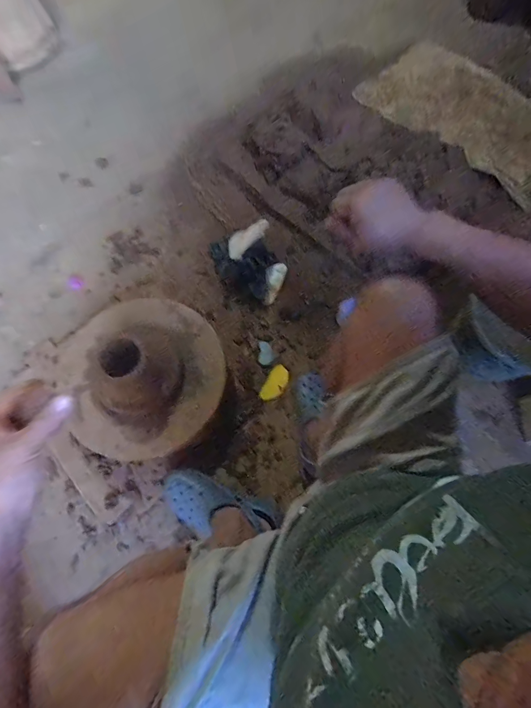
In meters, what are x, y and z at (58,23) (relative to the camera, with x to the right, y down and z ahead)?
(-0.770, -1.230, 1.201)

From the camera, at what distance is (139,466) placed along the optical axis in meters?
0.79

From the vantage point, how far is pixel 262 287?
3.175ft

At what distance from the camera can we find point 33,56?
1.30 metres

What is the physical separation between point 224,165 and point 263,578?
120.1 centimetres

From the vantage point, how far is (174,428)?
755 millimetres

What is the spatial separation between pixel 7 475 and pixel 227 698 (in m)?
0.31

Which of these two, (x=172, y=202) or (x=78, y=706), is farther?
(x=172, y=202)

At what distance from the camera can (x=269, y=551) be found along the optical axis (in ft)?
1.42

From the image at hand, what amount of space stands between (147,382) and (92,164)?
0.93 meters

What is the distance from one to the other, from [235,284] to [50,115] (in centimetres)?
96.4

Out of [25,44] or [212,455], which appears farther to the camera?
[25,44]

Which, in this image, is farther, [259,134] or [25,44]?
[25,44]

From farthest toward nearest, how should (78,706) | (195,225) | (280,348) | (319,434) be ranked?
(195,225) > (280,348) > (319,434) > (78,706)

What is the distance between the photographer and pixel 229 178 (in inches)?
44.00

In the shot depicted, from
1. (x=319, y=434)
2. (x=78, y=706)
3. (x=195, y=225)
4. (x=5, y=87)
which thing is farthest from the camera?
(x=5, y=87)

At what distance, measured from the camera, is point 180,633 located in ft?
1.14

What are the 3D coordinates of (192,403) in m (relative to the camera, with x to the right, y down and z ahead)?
(-0.174, 0.120, 0.773)

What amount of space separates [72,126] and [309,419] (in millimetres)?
1324

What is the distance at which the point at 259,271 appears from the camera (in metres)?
0.96

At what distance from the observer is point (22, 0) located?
46.70 inches

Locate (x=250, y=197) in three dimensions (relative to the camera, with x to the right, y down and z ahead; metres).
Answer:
(-0.052, -0.530, 1.090)

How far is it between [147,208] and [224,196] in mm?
273
